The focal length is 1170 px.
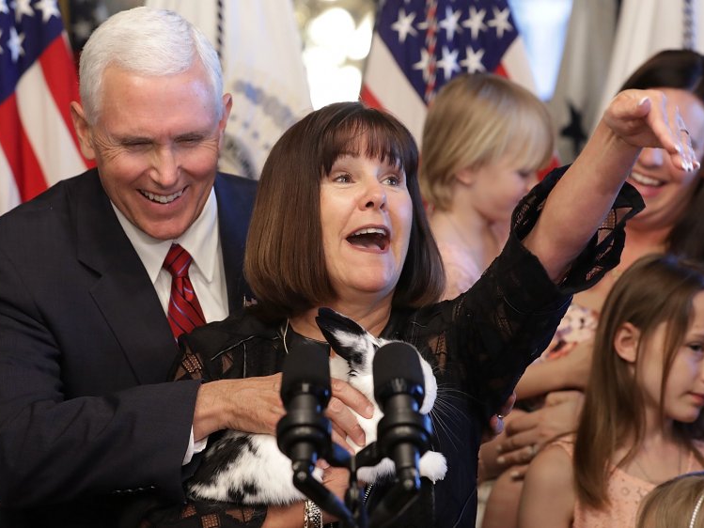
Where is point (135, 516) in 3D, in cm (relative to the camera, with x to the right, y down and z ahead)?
(-42, 49, 225)

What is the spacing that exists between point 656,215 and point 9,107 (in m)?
2.23

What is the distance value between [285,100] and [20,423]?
218cm

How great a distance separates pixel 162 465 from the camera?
2.18 meters

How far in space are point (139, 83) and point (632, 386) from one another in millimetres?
1512

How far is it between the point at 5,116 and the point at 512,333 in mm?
2613

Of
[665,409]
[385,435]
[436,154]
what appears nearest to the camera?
[385,435]

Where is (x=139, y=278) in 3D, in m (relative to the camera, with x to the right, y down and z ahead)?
(-0.51, 0.03, 2.77)

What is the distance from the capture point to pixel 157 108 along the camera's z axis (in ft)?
8.95

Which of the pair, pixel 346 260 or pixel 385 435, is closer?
pixel 385 435

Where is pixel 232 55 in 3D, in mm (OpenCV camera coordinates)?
(-431, -751, 4209)

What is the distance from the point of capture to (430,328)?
2.23m

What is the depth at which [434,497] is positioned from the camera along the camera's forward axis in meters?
2.08

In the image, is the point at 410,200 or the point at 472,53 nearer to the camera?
the point at 410,200

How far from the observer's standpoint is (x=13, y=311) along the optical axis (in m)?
2.58

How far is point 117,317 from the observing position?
2693 mm

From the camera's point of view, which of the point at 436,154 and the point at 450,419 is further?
the point at 436,154

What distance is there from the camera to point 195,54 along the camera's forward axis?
9.29 ft

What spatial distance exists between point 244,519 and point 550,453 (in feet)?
4.13

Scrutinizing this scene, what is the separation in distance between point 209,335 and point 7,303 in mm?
520

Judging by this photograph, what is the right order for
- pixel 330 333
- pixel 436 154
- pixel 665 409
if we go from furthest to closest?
pixel 436 154, pixel 665 409, pixel 330 333

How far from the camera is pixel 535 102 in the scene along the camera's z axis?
3908 mm

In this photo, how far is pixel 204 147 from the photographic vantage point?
282 centimetres
